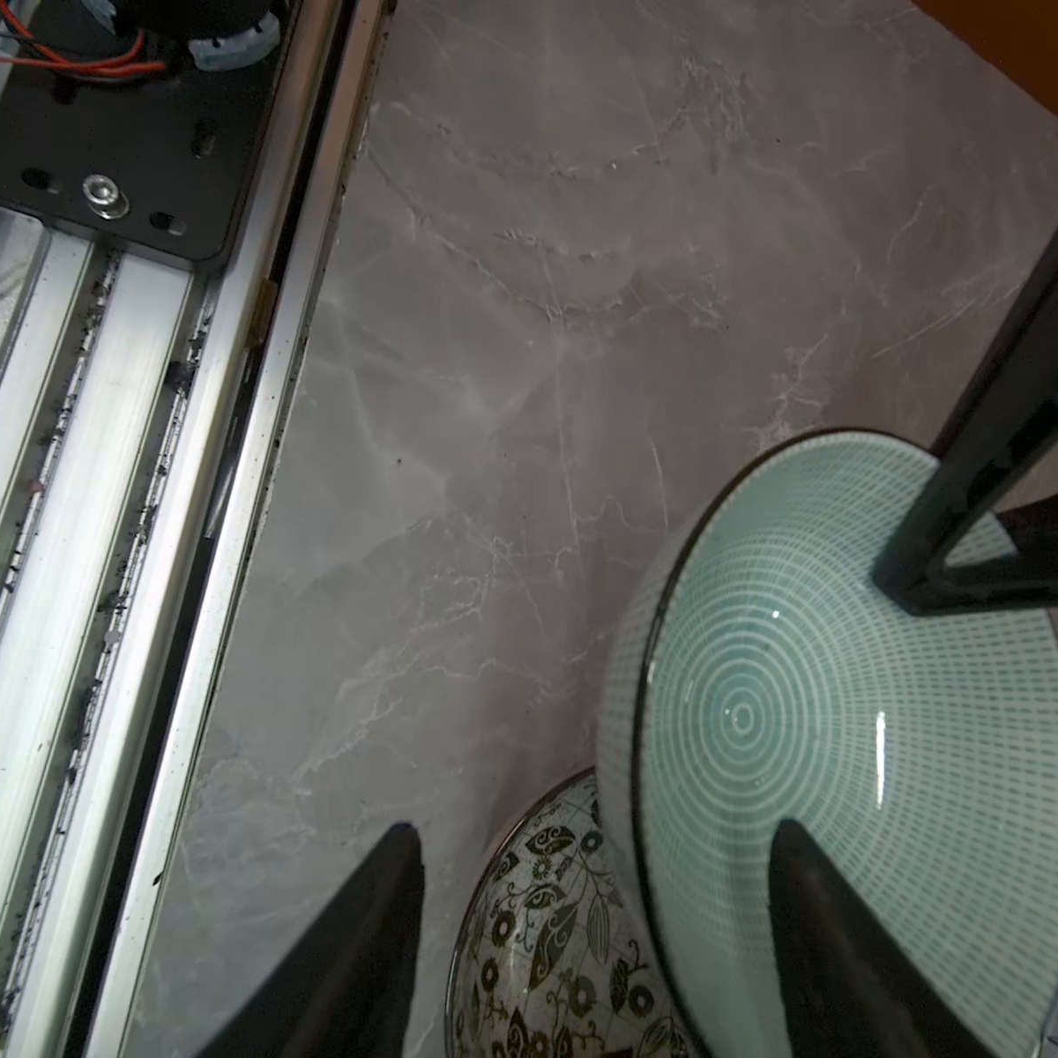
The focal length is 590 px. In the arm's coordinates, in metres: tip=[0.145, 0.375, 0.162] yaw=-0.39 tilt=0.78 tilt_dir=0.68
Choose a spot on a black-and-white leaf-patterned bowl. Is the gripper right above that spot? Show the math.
Black-and-white leaf-patterned bowl: pixel (555, 989)
Spot straight below the gripper: (602, 855)
Gap right in the image ≈ 0.044 m, ignoring height (the point only appears left of the landing spot because of the viewpoint)
Gap up in the image ≈ -0.084 m
Image right, in the arm's axes = (cos(yaw), sin(yaw)) = (cos(-0.39), sin(-0.39)) = (0.925, -0.380)
Image up, in the arm's axes = (-sin(yaw), cos(yaw)) = (0.380, 0.925)
Move = gap right × image right + gap up × image up = 0.044 × (0.925, -0.380) + (-0.084) × (0.380, 0.925) = (0.009, -0.094) m
Goal = tip + move = (0.145, 0.375) + (0.009, -0.094) = (0.154, 0.281) m
Distance to move = √(0.009² + (-0.094)²) = 0.094 m
Lined up (within 0.02 m)? 0.094 ≥ 0.02, so no
